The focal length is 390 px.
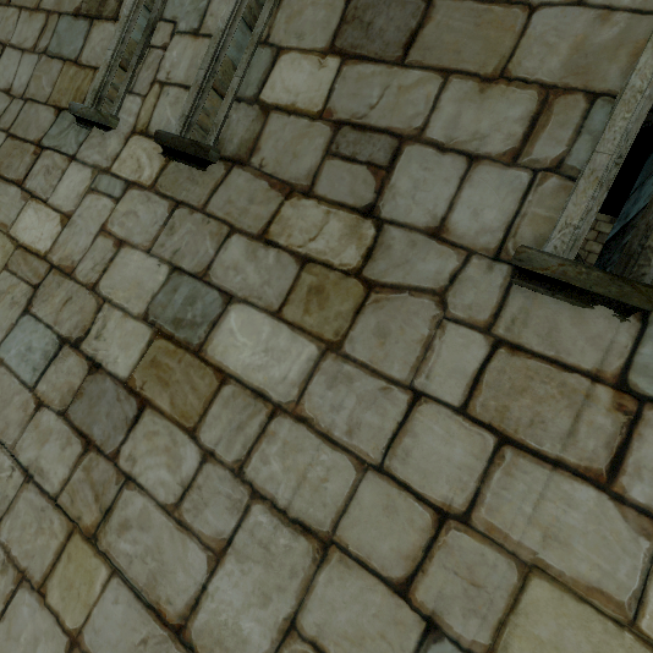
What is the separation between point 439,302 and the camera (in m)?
1.75

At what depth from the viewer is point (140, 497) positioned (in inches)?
74.5

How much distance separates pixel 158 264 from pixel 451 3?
2.03 metres

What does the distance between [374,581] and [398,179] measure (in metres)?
1.73

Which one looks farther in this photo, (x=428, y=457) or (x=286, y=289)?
(x=286, y=289)

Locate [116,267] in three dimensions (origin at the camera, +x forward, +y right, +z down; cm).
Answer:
(230, -129, -37)

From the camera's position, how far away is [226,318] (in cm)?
201

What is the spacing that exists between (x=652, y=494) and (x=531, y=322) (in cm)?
68

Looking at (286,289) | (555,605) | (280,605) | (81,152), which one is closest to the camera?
(555,605)

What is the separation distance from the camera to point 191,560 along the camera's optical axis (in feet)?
5.73

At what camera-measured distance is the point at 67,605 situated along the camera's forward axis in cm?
186

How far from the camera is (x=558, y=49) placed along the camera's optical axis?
1.71 metres

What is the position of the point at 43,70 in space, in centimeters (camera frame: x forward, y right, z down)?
(301, -234, -212)

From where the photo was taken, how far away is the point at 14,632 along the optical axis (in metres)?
1.90

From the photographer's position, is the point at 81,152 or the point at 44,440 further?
the point at 81,152

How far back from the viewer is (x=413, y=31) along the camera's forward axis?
1.94 m

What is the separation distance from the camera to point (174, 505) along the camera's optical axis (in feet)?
6.01

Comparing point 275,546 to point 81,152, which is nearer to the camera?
point 275,546

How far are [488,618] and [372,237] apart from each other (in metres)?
1.54

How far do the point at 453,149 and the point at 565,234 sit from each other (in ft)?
2.02

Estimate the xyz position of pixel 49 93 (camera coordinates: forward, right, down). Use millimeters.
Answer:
(2952, -2242, -1885)

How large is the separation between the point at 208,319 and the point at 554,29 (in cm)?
206

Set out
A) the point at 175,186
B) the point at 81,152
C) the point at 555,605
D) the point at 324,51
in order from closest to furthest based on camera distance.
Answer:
the point at 555,605 → the point at 324,51 → the point at 175,186 → the point at 81,152
